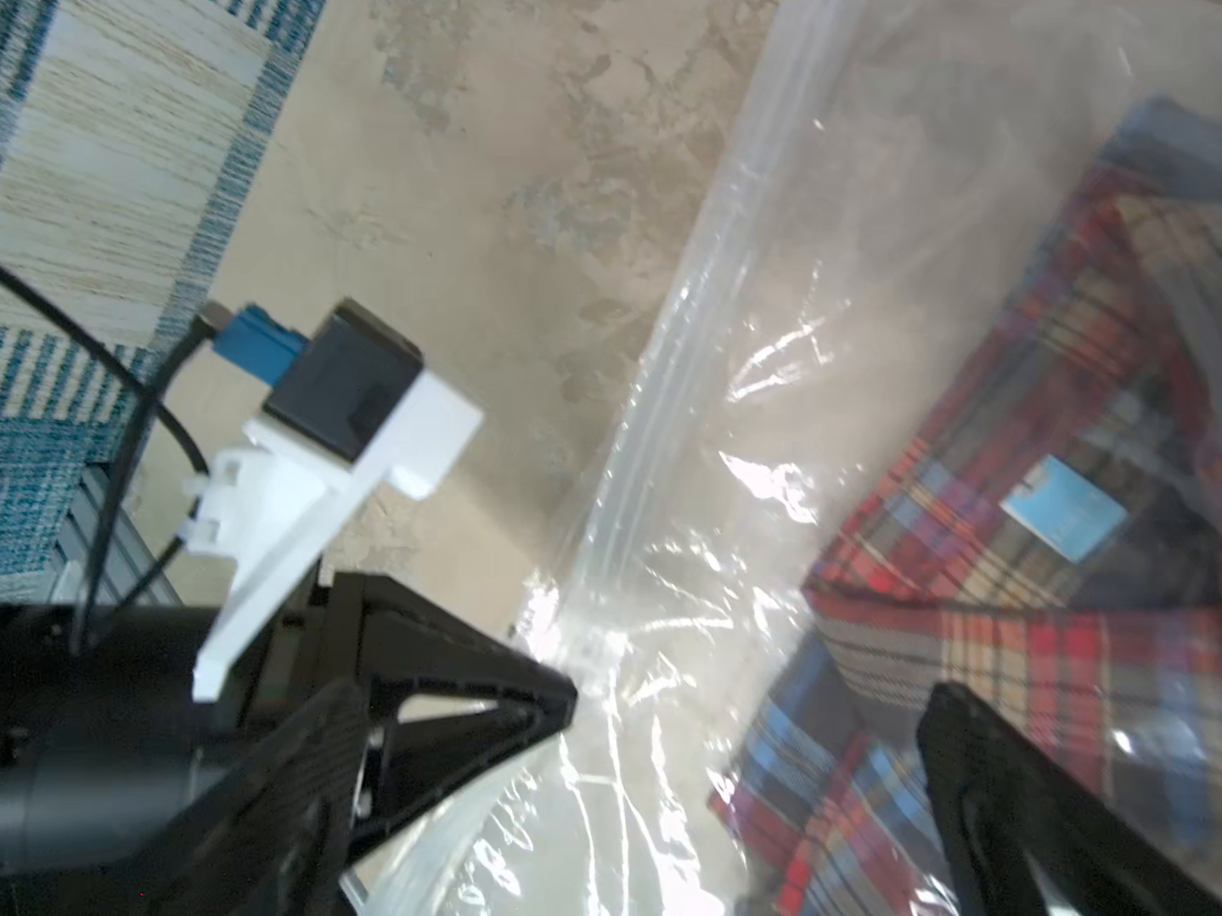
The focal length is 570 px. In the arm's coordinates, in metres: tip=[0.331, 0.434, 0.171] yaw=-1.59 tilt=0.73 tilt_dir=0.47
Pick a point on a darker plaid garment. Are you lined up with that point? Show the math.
Darker plaid garment: at (1185, 281)
Going straight down, the gripper lands at: (796, 596)
Error right in the picture: about 0.131 m
Error up in the picture: about 0.103 m
Picture right, in the arm's axes = (cos(yaw), sin(yaw)) = (cos(-1.59), sin(-1.59)) = (-0.019, -1.000)
Picture up, in the arm's axes = (-sin(yaw), cos(yaw)) = (1.000, -0.019)
Move = error right * picture right + error up * picture up = 0.131 * (-0.019, -1.000) + 0.103 * (1.000, -0.019) = (0.101, -0.133) m
Target = tip + move = (0.331, 0.434) + (0.101, -0.133) = (0.432, 0.301) m
Distance to move = sqrt(0.101^2 + (-0.133)^2) = 0.167 m
Lined up (within 0.02 m)? 0.167 >= 0.02, so no
